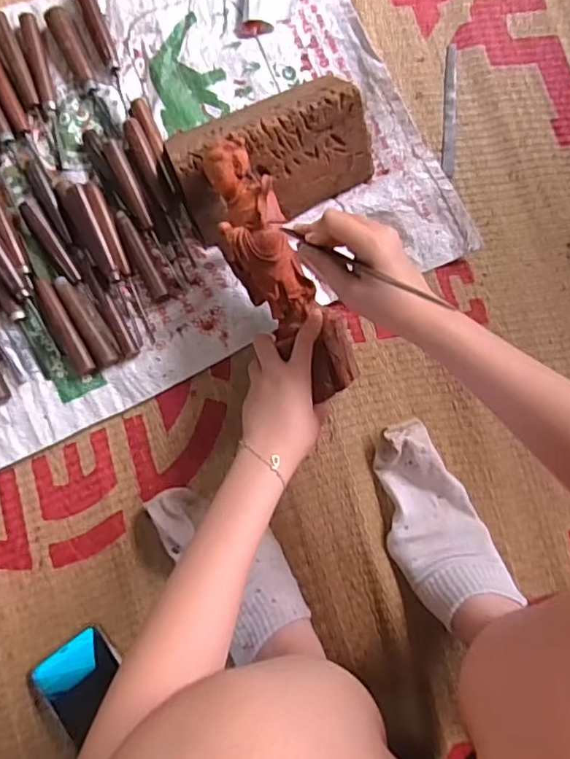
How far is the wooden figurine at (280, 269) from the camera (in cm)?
52.9
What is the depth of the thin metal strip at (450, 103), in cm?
64.1
